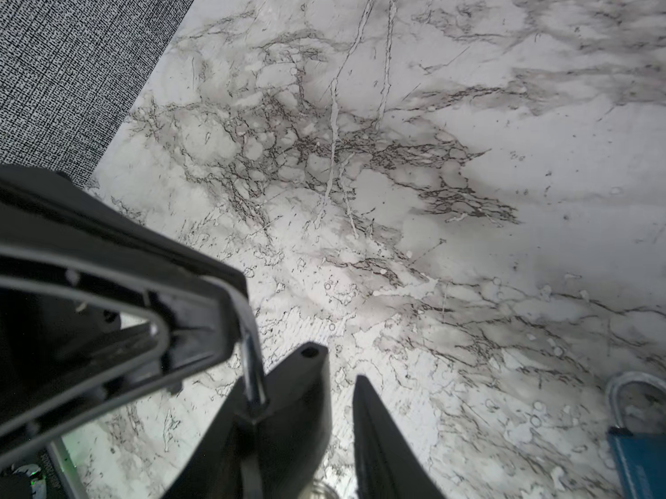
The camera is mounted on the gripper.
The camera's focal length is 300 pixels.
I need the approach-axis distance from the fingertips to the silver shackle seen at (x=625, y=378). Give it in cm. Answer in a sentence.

Depth-wise, along the approach, the silver shackle seen at (x=625, y=378) lies in front of the fingers by 4.5 cm.

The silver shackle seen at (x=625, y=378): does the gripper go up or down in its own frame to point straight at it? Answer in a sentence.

For pointing at the silver shackle seen at (x=625, y=378), the required vertical shift in the gripper's frame is down.

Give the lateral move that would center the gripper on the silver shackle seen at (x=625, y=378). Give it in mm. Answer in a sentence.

In the left-right direction, the silver shackle seen at (x=625, y=378) is displaced from the claw by 176 mm to the right.

